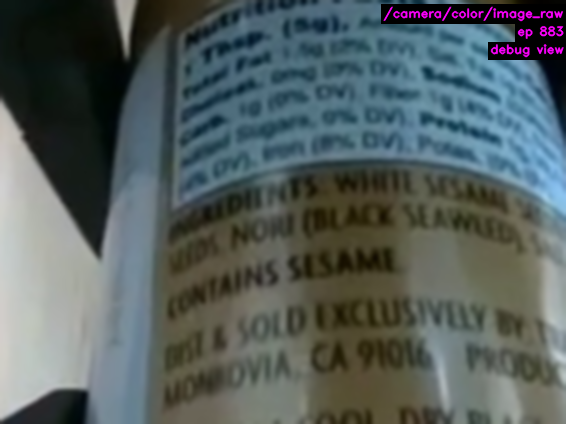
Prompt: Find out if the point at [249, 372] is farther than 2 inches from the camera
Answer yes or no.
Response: yes

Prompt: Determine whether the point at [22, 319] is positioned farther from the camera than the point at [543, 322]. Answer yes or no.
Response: yes

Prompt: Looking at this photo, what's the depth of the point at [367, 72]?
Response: About 3.7 inches.

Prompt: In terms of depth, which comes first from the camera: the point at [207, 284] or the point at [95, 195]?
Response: It looks like the point at [207, 284] is nearer.

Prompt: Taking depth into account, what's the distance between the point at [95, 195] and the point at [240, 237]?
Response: That's roughly 1.8 inches.

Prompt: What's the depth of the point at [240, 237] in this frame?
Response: 3.4 inches or so.

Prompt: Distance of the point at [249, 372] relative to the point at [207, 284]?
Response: ~0.4 inches

